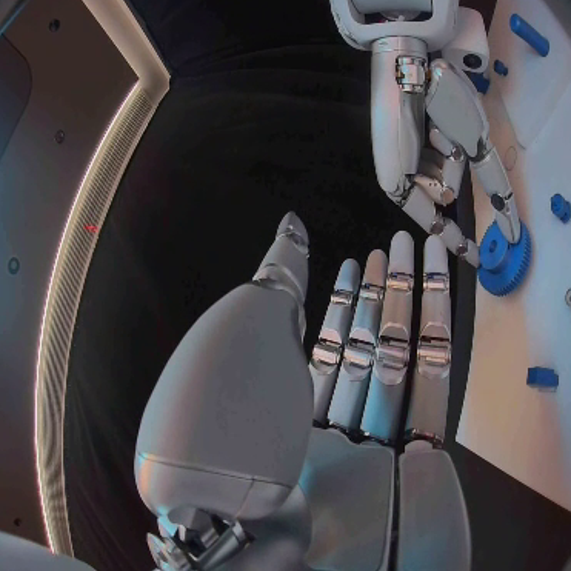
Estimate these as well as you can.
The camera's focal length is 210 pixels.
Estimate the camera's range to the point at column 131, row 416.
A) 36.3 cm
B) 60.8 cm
B) 60.8 cm
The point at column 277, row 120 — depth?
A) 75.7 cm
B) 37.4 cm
A) 75.7 cm
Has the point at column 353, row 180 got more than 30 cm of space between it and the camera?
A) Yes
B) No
A) Yes
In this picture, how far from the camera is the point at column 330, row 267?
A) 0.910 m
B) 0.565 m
B) 0.565 m
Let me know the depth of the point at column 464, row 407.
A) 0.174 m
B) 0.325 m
A) 0.174 m
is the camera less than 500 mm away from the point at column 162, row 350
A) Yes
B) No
B) No
